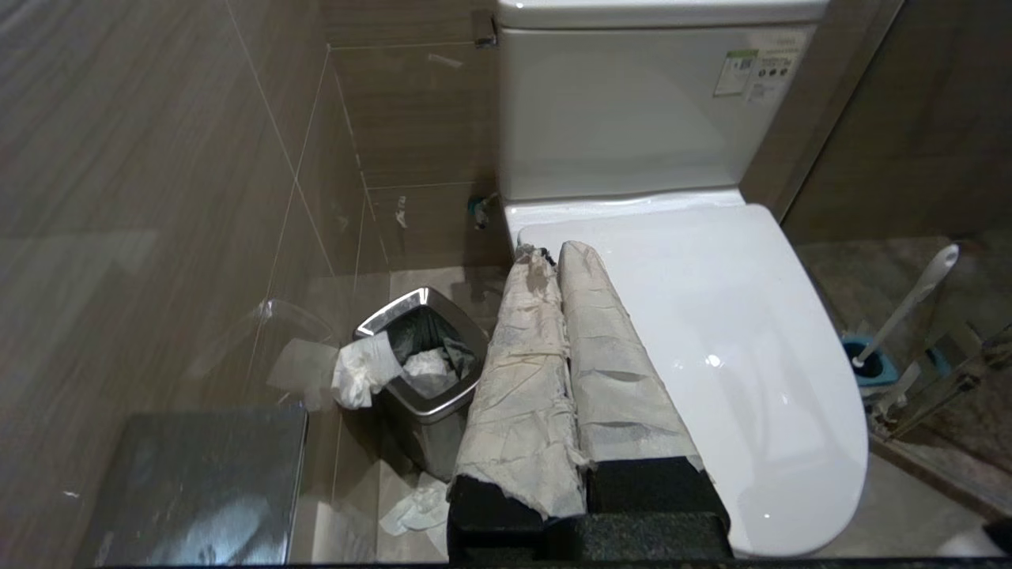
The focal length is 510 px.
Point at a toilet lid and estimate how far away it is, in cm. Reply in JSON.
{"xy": [708, 275], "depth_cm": 70.9}
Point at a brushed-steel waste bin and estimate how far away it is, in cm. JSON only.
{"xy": [420, 318], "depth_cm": 92.1}
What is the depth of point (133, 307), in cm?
31.5
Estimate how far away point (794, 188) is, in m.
1.17
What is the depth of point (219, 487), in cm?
29.0
